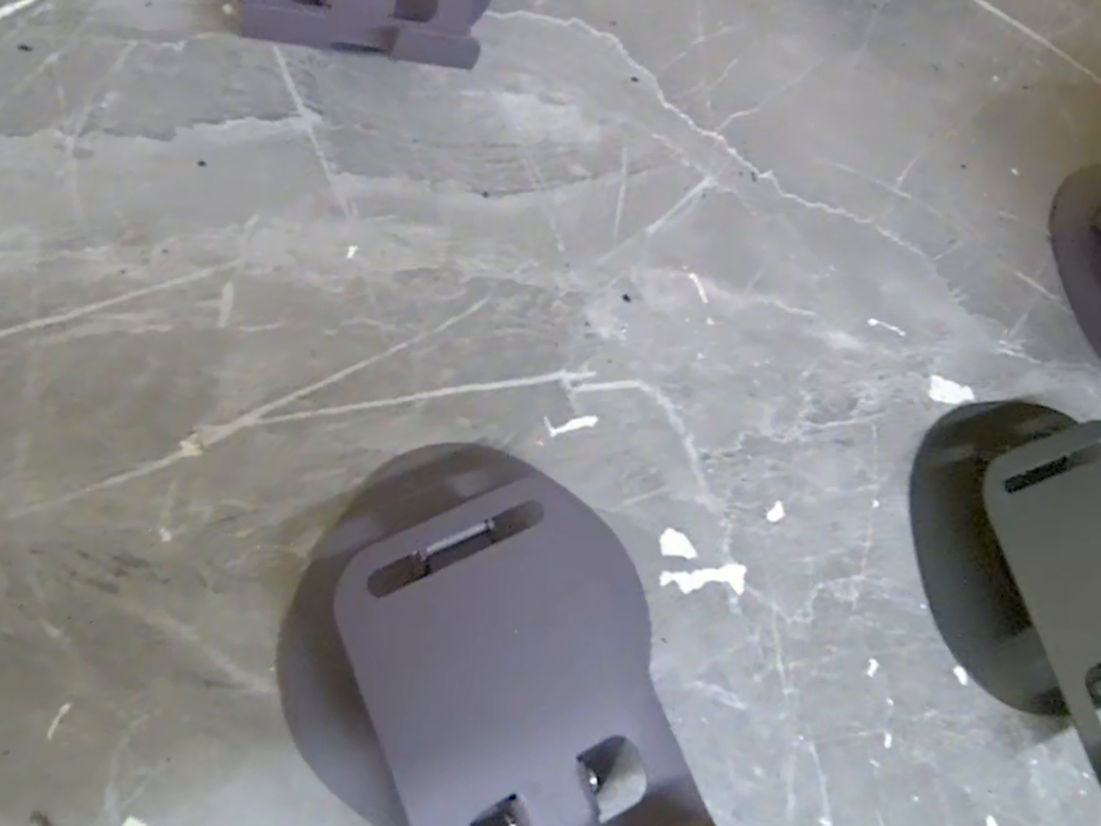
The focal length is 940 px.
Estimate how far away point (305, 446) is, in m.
0.22
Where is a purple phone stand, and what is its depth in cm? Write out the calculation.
Position in the image: (497, 704)
Edge pixels: (343, 801), (643, 588)
Apparent size = sqrt((643 - 343)**2 + (801 - 588)**2) = 368 px
True size ~ 8.2 cm
Depth = focal length * true size / apparent size = 940 * 8.2 / 368 = 20.9 cm
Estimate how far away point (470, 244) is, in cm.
24.9
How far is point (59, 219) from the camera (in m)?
0.22
